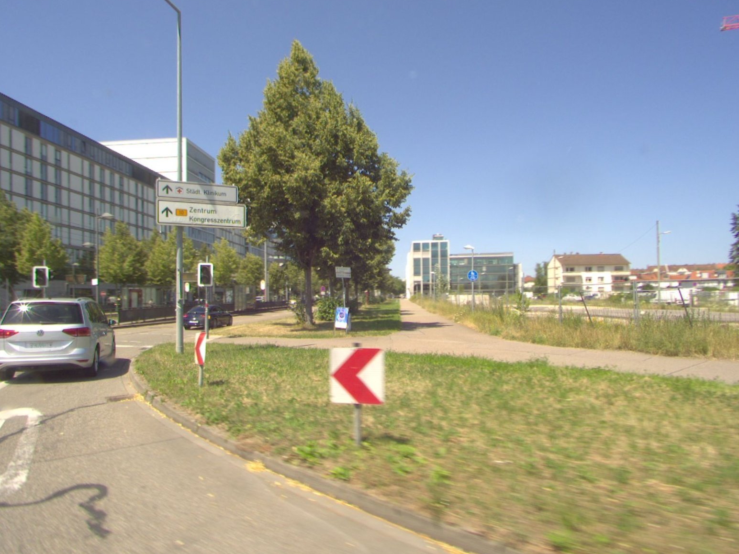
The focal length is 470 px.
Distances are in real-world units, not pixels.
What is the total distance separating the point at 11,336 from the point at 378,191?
17.5m

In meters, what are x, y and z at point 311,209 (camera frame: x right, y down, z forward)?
(-2.79, -3.13, 22.48)

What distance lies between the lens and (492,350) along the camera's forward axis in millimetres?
14452

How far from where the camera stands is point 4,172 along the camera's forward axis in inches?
2402

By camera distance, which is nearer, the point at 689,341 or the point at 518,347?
the point at 689,341

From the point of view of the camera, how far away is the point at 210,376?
8541 millimetres

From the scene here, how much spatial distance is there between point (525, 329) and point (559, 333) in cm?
176

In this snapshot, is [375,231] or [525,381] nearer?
[525,381]

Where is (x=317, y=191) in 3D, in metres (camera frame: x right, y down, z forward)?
(-2.42, -3.83, 21.78)

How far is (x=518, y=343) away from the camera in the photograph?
16.3 metres

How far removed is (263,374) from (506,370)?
5084 mm

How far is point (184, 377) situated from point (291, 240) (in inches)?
590

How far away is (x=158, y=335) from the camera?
72.9 feet

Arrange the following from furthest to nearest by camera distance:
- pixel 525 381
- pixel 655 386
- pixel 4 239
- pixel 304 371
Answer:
1. pixel 4 239
2. pixel 304 371
3. pixel 525 381
4. pixel 655 386

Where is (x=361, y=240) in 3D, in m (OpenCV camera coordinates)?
(-0.42, -1.67, 22.69)

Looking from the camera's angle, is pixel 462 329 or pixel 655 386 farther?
pixel 462 329

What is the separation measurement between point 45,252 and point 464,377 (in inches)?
1544

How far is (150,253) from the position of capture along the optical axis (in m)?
67.7

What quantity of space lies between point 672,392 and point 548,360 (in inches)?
183

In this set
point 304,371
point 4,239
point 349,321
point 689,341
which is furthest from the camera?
point 4,239

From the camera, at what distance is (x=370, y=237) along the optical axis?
22791 mm

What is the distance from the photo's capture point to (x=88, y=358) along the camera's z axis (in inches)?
347

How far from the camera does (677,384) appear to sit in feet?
27.5
